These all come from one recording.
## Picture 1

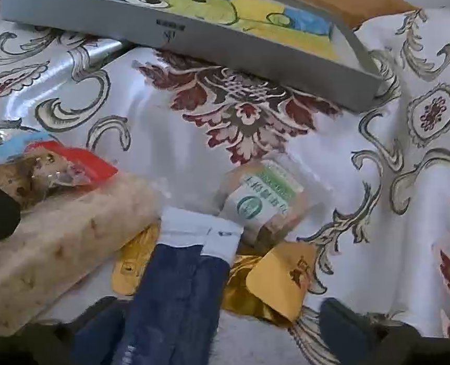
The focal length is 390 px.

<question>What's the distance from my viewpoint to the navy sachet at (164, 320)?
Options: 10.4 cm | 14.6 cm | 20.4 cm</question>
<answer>14.6 cm</answer>
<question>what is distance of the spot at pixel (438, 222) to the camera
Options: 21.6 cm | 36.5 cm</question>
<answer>21.6 cm</answer>
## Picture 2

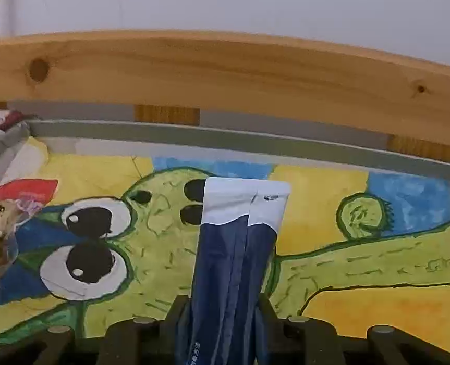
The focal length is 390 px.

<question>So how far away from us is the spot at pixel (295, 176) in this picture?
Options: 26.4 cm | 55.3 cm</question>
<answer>26.4 cm</answer>
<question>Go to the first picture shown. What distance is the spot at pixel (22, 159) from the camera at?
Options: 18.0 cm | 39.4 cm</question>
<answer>18.0 cm</answer>
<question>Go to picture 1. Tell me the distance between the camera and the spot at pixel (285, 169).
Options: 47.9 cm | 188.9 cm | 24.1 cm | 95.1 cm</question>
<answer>24.1 cm</answer>
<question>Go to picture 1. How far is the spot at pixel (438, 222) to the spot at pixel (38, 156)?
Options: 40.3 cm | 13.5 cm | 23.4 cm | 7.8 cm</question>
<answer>23.4 cm</answer>
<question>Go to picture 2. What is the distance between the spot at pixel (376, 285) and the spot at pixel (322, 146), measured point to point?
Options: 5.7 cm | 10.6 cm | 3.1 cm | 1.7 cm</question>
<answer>10.6 cm</answer>
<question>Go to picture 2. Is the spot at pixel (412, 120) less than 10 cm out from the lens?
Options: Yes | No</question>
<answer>No</answer>
